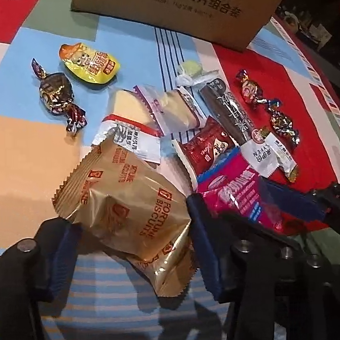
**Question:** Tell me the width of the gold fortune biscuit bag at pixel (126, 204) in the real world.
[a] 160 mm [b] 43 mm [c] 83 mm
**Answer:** b

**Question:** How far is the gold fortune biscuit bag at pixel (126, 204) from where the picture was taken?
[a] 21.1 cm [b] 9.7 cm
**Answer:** b

